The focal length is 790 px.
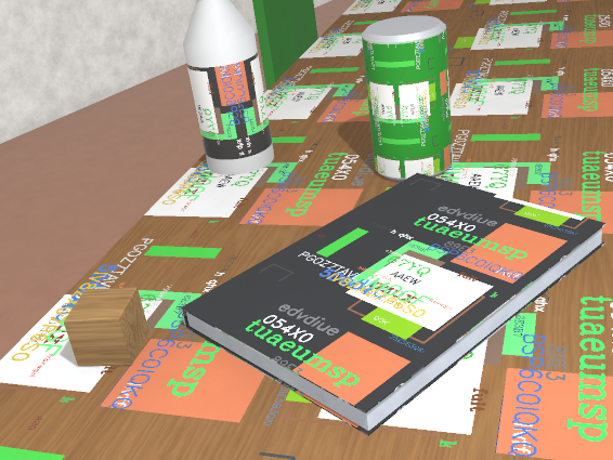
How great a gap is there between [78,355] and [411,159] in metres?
0.31

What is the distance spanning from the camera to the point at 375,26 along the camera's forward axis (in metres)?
0.63

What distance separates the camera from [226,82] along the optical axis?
68.0 centimetres

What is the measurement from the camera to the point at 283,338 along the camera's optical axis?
45.8 cm

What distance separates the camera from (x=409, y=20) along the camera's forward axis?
0.64 meters

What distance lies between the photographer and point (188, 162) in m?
2.39

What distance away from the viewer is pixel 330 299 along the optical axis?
487 mm

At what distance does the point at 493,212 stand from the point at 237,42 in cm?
26.3

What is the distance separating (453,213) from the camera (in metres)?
0.56

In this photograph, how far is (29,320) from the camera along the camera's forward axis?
67.02 inches

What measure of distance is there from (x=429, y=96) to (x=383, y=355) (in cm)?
26.2

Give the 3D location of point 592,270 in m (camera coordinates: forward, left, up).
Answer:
(0.507, -0.182, -0.025)

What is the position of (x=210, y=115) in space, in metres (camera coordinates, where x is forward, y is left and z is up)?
(0.697, 0.084, 0.101)

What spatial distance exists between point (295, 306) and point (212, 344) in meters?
0.06

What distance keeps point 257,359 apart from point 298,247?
0.11 metres

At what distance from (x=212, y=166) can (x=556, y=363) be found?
39.1 centimetres

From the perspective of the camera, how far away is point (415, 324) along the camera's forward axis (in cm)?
45.3

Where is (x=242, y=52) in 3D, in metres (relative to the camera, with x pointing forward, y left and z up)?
(0.675, 0.055, 0.151)
